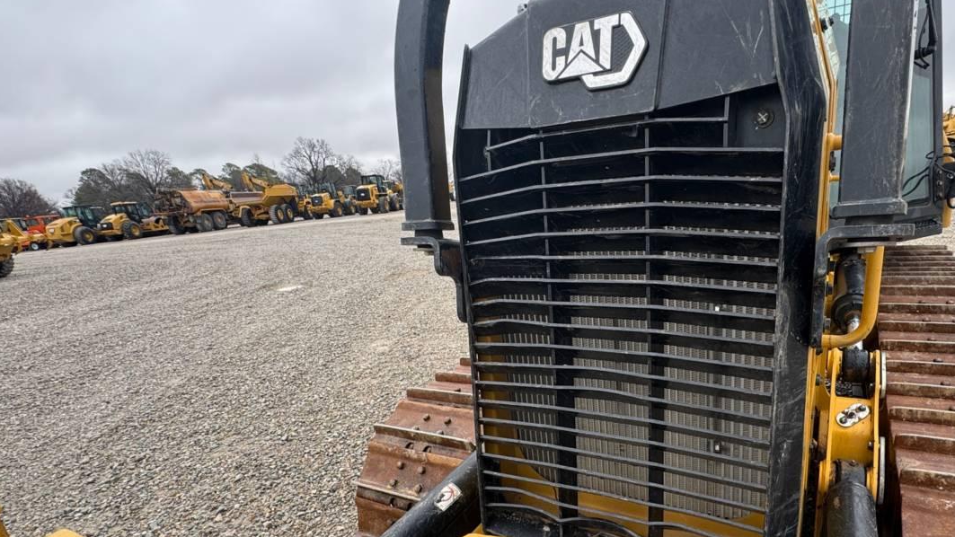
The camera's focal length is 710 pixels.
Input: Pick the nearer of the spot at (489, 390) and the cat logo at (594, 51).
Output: It looks like the cat logo at (594, 51) is nearer.
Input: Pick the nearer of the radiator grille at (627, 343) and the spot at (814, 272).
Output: It looks like the spot at (814, 272) is nearer.
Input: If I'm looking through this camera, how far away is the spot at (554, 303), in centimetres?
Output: 173.5cm from the camera.
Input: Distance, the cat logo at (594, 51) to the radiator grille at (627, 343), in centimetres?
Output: Straight line: 66.2cm.
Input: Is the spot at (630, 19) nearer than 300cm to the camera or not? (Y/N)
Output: Y
